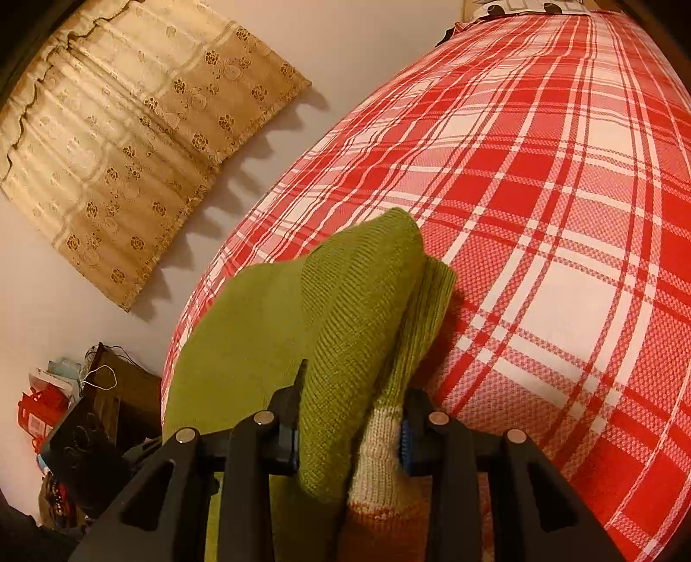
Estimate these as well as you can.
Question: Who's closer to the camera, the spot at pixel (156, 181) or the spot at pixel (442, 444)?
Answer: The spot at pixel (442, 444) is the nearer one.

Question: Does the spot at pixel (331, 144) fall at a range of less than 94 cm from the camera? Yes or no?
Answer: Yes

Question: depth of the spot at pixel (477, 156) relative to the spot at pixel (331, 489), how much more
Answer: Looks like 12.4 cm.

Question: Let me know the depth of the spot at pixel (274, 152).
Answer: Roughly 121.4 cm.

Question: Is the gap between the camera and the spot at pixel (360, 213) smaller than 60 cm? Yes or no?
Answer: Yes

